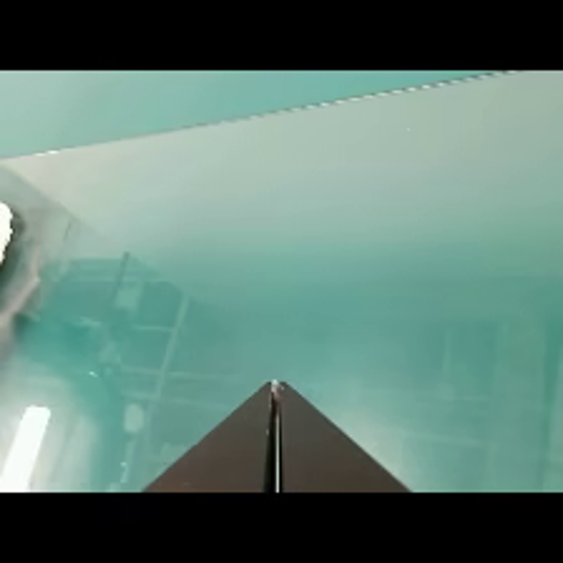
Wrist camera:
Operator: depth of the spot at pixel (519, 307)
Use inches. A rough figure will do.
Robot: 16 inches
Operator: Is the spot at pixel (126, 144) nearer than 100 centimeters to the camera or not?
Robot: yes
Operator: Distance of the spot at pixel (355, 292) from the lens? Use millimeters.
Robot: 474 millimeters
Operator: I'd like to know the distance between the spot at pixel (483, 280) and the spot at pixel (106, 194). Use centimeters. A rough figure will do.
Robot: 44 centimeters
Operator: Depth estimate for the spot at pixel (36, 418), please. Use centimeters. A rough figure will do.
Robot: 60 centimeters
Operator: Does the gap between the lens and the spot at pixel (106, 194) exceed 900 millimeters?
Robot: no
